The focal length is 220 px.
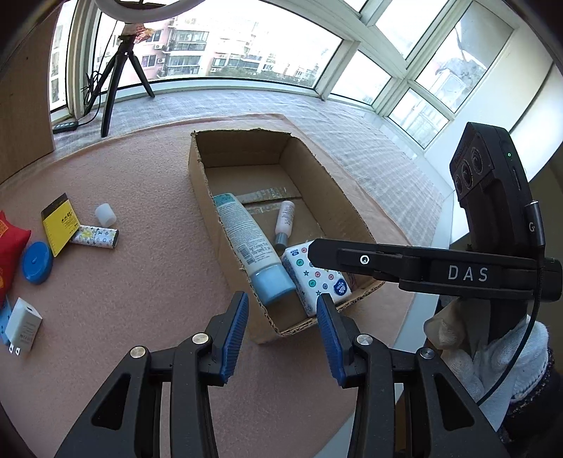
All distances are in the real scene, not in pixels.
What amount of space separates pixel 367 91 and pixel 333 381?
145.2 cm

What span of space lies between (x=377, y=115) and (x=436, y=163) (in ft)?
1.710

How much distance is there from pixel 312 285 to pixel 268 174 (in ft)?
0.650

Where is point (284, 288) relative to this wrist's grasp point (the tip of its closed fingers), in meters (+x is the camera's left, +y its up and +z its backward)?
(-0.002, -0.010, -0.071)

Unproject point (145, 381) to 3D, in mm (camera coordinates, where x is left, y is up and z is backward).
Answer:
(48, -49, -52)

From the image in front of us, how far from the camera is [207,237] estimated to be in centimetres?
24.1

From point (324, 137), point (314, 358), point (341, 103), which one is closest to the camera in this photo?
point (314, 358)

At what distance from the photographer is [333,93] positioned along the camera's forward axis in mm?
893

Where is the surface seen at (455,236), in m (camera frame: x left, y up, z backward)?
(-0.614, 0.013, -0.587)

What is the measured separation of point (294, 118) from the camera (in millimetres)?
540

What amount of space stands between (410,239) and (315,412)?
404mm

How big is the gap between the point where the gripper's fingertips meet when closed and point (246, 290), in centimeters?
5.1

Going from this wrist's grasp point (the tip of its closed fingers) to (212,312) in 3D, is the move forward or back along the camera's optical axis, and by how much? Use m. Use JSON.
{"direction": "forward", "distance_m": 0.068}

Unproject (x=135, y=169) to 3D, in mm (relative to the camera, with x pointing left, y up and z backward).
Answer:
(211, 102, -248)

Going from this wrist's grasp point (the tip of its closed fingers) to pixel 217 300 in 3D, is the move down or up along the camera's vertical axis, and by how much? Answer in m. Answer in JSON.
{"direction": "down", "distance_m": 0.026}

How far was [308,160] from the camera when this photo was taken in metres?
0.314

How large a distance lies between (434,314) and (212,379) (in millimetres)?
440

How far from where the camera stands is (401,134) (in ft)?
3.987

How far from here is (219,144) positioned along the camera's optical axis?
0.273 metres

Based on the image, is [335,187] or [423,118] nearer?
[335,187]

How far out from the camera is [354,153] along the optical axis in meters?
0.557

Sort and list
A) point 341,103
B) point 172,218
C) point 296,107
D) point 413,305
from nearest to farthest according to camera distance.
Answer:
1. point 172,218
2. point 413,305
3. point 296,107
4. point 341,103

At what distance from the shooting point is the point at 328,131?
1.887ft

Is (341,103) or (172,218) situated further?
(341,103)

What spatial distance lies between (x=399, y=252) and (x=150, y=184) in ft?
0.953

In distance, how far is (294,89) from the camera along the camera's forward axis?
27.14 inches

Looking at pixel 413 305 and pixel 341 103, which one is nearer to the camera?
pixel 413 305
